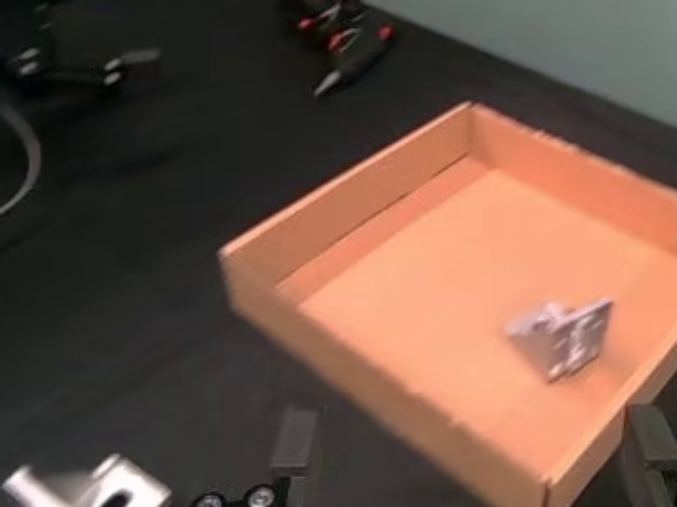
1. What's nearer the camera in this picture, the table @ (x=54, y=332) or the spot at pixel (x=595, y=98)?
table @ (x=54, y=332)
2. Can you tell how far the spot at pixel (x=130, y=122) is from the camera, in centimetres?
55.8
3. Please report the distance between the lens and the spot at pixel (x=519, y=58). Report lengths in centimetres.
95.3
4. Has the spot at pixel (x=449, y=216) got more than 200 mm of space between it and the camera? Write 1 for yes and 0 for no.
1
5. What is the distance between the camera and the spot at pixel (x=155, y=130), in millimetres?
548
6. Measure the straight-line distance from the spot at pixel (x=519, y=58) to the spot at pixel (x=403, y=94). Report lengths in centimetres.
44.0
